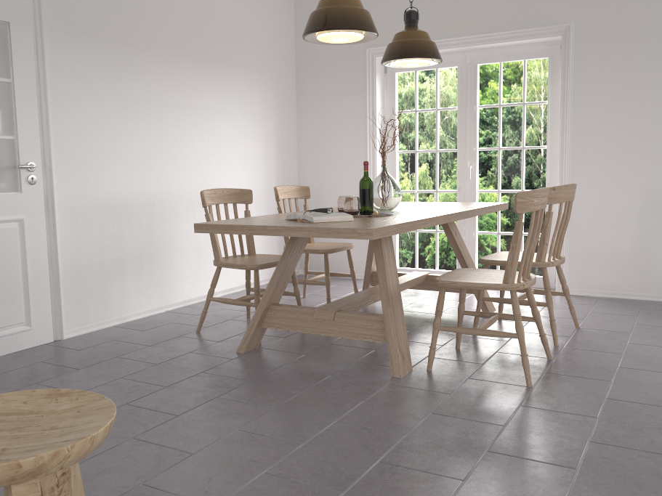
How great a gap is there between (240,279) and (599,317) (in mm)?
2829

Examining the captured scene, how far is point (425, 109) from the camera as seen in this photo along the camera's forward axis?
5731 millimetres

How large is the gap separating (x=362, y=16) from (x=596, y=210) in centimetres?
264

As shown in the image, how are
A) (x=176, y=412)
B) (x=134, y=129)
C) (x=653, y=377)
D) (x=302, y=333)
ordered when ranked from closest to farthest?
(x=176, y=412)
(x=653, y=377)
(x=302, y=333)
(x=134, y=129)

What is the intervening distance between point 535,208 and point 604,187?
88.2 inches

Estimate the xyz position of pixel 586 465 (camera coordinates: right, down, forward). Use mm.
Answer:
(858, 729, 2170)

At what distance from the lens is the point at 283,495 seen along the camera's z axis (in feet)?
6.54

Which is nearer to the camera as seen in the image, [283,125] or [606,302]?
[606,302]

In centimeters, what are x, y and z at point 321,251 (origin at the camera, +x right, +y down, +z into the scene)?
(-7, 3, 448)

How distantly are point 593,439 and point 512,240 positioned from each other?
97 centimetres

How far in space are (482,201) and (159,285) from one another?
2.80m

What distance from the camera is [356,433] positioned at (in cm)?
246

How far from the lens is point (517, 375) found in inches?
123

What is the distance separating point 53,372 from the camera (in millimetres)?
3276

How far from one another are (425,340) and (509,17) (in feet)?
9.33

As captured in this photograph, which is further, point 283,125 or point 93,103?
point 283,125

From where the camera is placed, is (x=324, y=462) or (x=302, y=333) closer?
(x=324, y=462)

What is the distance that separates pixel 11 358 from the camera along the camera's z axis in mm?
3551

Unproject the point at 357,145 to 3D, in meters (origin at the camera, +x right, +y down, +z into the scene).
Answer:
(0.24, -0.93, 5.87)

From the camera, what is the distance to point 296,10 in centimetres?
603

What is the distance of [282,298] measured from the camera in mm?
5117

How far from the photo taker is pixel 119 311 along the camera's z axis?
14.2 feet

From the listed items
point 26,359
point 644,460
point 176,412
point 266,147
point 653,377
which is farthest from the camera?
point 266,147
